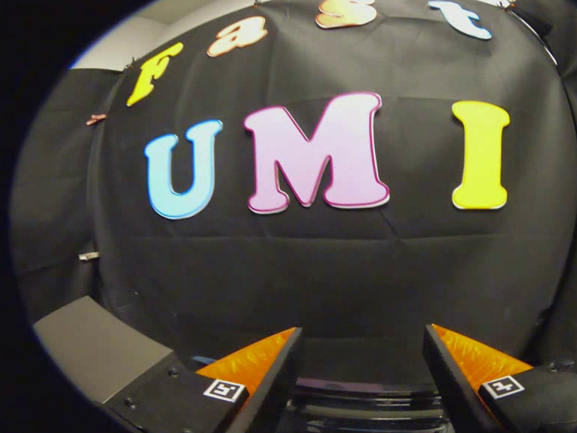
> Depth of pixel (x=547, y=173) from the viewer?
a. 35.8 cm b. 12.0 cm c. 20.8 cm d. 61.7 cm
a
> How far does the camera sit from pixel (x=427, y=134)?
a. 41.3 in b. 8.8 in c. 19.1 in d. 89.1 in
c
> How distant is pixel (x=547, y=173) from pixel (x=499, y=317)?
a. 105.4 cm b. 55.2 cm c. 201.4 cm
b
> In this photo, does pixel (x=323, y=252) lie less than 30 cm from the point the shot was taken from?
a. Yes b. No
b
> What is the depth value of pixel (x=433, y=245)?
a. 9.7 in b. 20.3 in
b
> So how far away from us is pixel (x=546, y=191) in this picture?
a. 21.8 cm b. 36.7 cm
b
